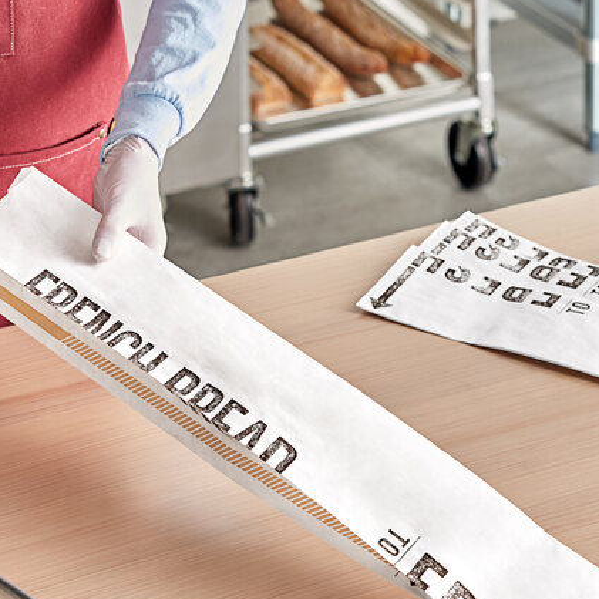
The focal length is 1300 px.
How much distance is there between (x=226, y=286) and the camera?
135cm

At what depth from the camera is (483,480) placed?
107 centimetres

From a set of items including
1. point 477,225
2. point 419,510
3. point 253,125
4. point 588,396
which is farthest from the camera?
point 253,125

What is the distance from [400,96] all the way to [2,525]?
2341 mm

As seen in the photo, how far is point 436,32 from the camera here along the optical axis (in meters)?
3.48

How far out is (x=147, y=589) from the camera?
3.26 feet

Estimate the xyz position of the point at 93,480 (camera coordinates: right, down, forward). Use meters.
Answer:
(-0.18, 0.15, 1.11)

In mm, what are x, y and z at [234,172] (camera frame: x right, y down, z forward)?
(-159, -306, 3151)

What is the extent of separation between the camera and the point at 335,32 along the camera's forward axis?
3.34 meters

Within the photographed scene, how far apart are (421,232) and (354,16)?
82.5 inches

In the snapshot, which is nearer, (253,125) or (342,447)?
(342,447)

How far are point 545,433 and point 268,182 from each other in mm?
2405

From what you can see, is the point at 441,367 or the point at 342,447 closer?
the point at 342,447

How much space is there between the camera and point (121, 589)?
39.2 inches

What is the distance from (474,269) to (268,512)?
15.7 inches

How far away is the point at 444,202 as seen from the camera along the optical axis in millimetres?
3331

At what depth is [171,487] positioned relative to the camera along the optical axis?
1101 mm

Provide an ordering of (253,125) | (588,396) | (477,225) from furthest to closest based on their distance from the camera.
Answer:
1. (253,125)
2. (477,225)
3. (588,396)

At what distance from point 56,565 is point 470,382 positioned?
41 centimetres

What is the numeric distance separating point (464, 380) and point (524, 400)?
60 millimetres

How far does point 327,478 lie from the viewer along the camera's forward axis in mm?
996

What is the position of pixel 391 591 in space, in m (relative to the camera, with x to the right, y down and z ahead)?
(0.07, 0.22, 0.99)

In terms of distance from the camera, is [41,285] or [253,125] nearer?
[41,285]
